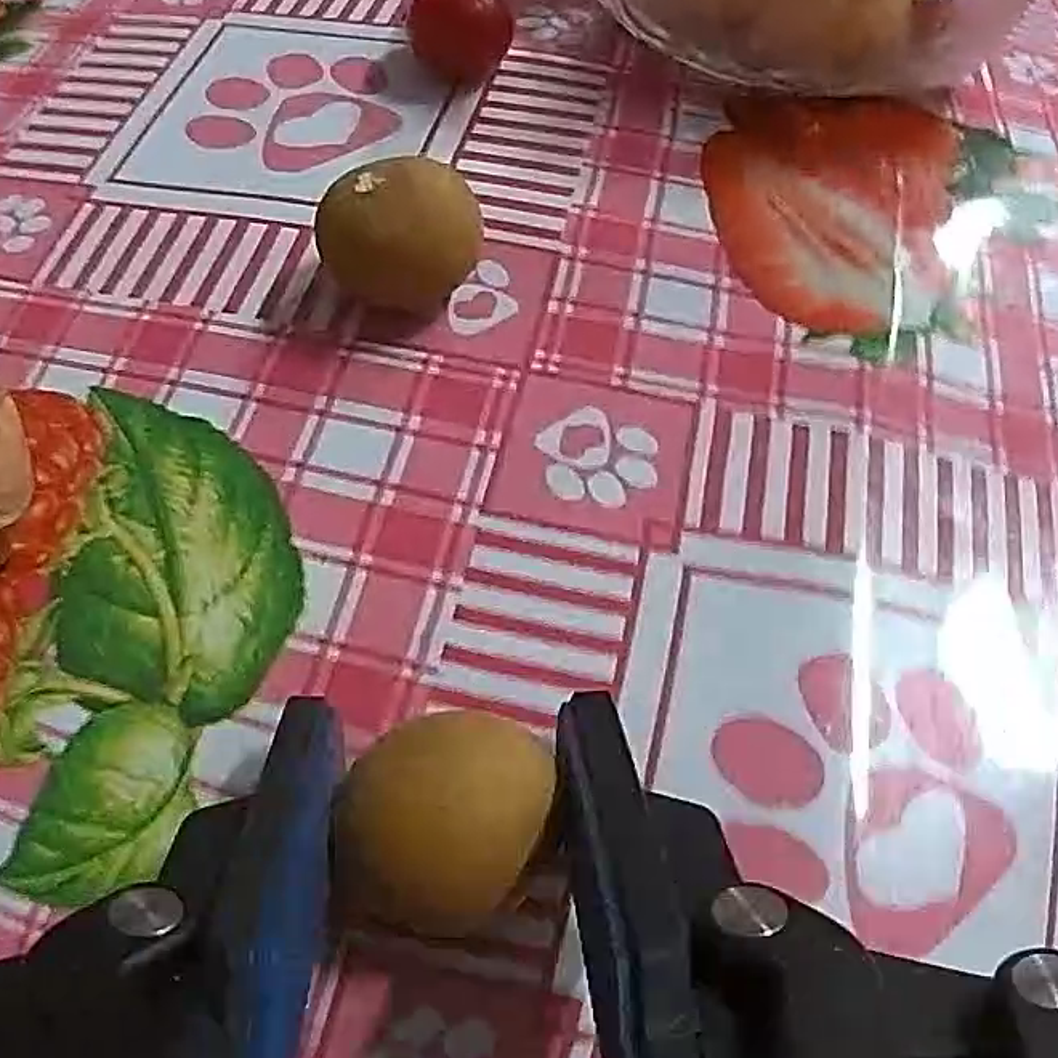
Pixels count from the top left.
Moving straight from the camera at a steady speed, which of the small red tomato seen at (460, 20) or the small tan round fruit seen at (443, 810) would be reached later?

The small red tomato

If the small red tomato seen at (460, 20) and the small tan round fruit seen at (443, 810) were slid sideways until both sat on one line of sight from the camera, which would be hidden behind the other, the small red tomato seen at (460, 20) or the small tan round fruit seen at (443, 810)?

The small red tomato

